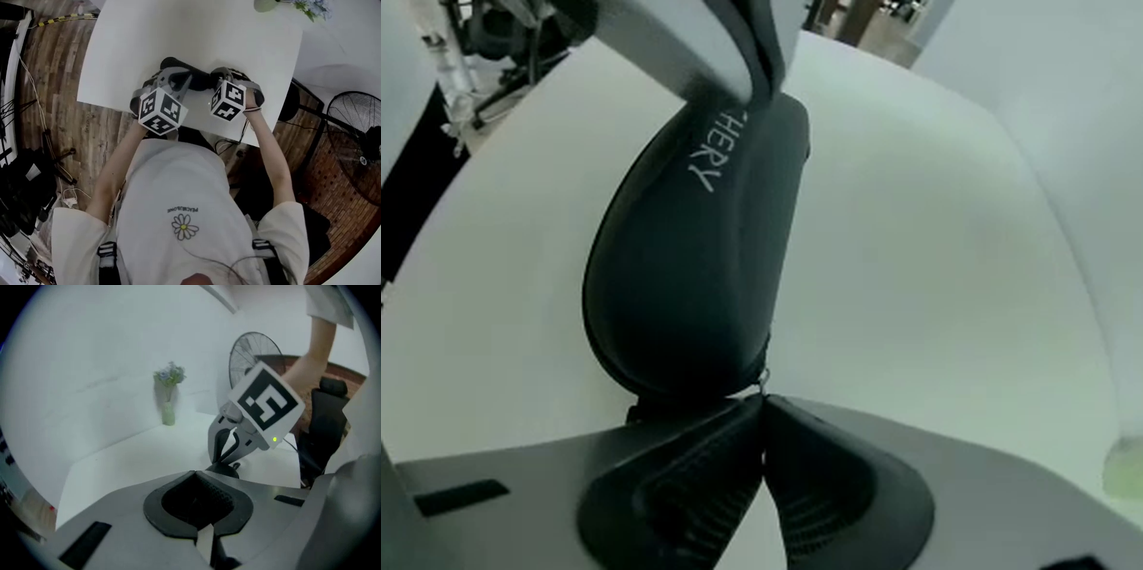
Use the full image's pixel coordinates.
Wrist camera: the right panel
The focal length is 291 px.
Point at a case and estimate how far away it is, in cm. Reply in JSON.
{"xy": [693, 252], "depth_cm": 9.9}
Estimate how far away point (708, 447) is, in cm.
7.2
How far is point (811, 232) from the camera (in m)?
0.18
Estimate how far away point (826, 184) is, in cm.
20.6
